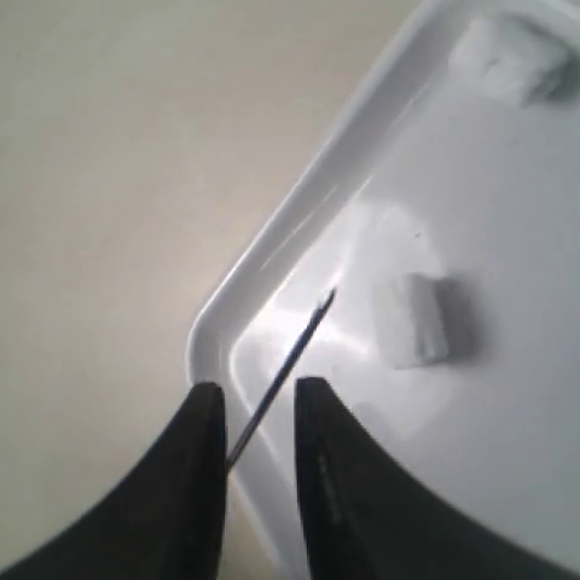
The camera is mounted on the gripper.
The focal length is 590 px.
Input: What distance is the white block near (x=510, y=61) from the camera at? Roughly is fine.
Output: Around 7 in.
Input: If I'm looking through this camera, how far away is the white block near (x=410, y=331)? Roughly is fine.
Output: Around 7 in.
